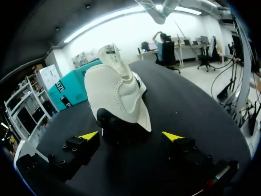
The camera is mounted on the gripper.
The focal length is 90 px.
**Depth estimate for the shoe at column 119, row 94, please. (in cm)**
Roughly 9.7cm.

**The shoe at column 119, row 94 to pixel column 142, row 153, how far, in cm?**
9.2cm

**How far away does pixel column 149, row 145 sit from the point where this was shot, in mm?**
115mm, roughly.

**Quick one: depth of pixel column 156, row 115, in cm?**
It's roughly 16.4cm from the lens.

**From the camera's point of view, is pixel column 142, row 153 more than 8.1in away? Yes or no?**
no

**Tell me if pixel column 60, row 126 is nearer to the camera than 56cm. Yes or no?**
yes

